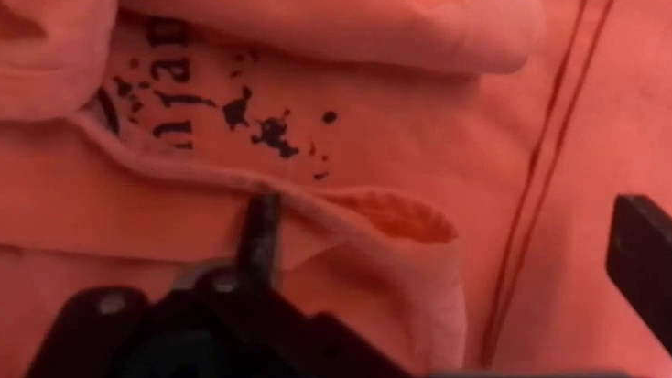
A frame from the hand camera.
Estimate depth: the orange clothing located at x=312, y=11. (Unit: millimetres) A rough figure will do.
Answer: approximately 141 mm
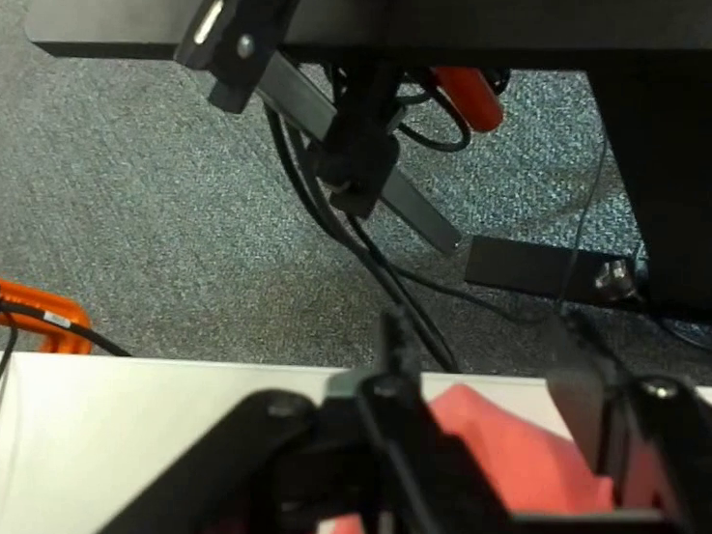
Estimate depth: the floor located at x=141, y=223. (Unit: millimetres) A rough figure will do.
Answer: approximately 1489 mm
